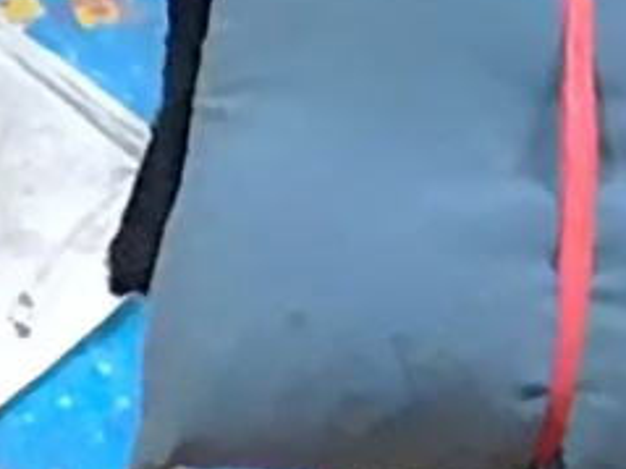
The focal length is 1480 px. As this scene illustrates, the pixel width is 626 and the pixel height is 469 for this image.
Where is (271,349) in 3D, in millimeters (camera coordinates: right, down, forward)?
(-19, 51, 650)

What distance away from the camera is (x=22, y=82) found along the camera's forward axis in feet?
4.01

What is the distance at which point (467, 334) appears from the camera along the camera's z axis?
0.66m

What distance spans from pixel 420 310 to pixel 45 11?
0.72m

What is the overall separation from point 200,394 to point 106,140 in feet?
1.85

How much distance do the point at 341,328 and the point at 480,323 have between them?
2.45 inches

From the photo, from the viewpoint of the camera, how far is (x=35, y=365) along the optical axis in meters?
1.05

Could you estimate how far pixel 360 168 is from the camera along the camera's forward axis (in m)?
0.69

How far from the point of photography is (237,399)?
2.116 ft

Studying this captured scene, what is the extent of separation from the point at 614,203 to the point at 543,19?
0.11 meters

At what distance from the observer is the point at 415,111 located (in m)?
0.71

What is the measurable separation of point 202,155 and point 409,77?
0.11 metres

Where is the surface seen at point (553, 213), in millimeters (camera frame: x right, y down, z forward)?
(111, -10, 689)

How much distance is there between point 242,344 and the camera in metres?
0.65

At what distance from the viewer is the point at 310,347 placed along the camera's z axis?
65.1 cm

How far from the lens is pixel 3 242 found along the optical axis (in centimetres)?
111.9

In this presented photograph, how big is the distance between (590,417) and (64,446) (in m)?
0.47

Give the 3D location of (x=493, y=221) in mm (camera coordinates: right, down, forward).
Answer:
(83, -6, 683)
